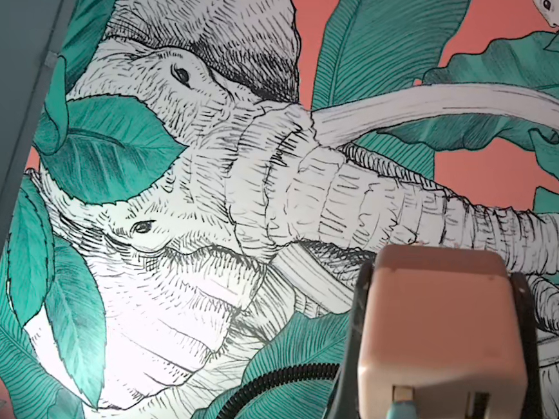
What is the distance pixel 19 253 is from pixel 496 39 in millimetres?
790

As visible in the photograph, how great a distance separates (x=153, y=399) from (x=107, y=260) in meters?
0.208

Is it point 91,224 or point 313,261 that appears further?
point 91,224

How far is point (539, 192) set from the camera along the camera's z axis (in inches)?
20.60

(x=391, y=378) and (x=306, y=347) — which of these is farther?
(x=306, y=347)

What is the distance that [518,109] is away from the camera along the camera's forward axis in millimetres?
535

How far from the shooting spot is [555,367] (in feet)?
1.690

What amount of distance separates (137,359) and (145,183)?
0.817 ft

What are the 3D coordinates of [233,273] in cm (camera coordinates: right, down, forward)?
(-5.8, 8.9, 68.2)

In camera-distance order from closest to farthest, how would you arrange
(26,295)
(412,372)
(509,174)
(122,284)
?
(412,372) → (509,174) → (122,284) → (26,295)

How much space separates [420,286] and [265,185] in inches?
21.80

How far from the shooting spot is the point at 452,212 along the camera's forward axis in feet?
1.863

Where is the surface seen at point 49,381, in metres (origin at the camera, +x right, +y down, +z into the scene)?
(-0.337, 0.248, 0.798)

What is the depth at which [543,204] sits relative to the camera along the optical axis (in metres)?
0.521

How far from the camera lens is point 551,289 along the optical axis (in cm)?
51.7

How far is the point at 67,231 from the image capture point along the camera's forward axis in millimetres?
778

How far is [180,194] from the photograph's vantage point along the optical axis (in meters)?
0.709

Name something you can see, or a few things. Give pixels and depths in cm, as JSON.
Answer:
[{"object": "adapter", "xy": [442, 336], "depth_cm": 10.2}]
